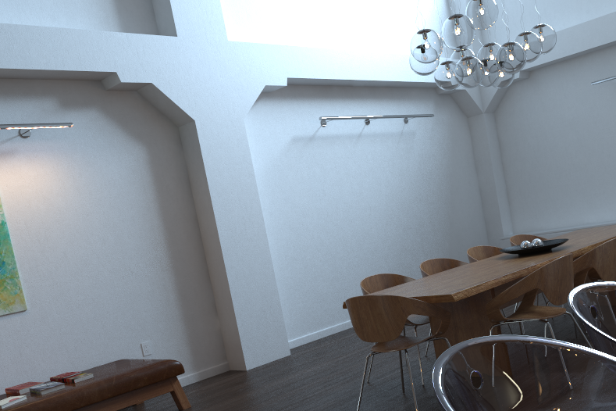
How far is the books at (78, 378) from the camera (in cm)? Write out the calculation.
Edge pixels: (64, 382), (92, 373)
Real span ≈ 23.8 cm
Apparent span = sqrt((92 - 64)^2 + (382 - 373)^2) = 29 px
Focal length ≈ 690 px
Depth = focal length * real span / apparent span = 690 * 23.8 / 29 = 566.3 cm
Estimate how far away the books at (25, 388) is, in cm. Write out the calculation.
Edge pixels: (5, 393), (46, 381)
Real span ≈ 33.3 cm
Apparent span = sqrt((46 - 5)^2 + (393 - 381)^2) = 43 px
Depth = focal length * real span / apparent span = 690 * 33.3 / 43 = 534.3 cm
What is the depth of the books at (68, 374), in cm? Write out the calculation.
Edge pixels: (51, 381), (81, 372)
Real span ≈ 26.4 cm
Apparent span = sqrt((81 - 51)^2 + (381 - 372)^2) = 31 px
Depth = focal length * real span / apparent span = 690 * 26.4 / 31 = 587.6 cm
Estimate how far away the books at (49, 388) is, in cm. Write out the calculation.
Edge pixels: (30, 393), (63, 383)
Real span ≈ 26.7 cm
Apparent span = sqrt((63 - 30)^2 + (393 - 383)^2) = 34 px
Depth = focal length * real span / apparent span = 690 * 26.7 / 34 = 541.9 cm
